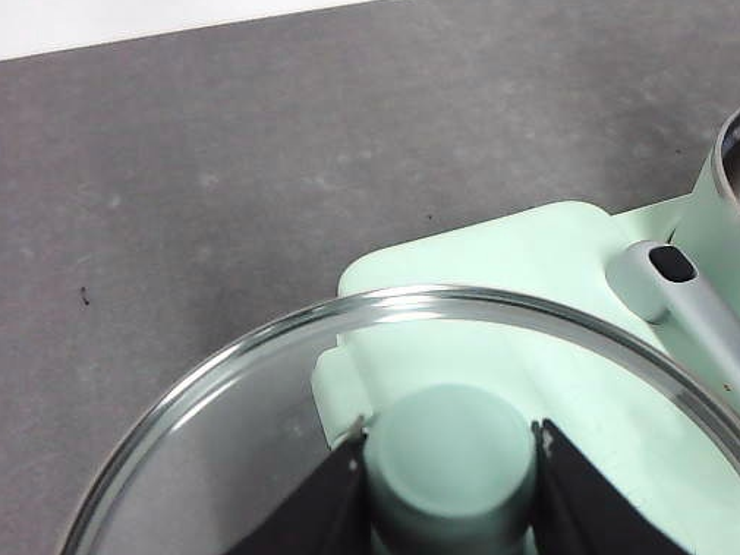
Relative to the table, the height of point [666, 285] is 12.0 cm.
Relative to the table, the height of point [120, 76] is 0.0 cm.
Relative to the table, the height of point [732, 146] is 13.4 cm.
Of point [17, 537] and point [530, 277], point [530, 277] is higher.
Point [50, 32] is 1.6 cm above the table.
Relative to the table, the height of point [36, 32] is 1.8 cm.
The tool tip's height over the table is 23.2 cm.
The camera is 35.3 cm above the table.
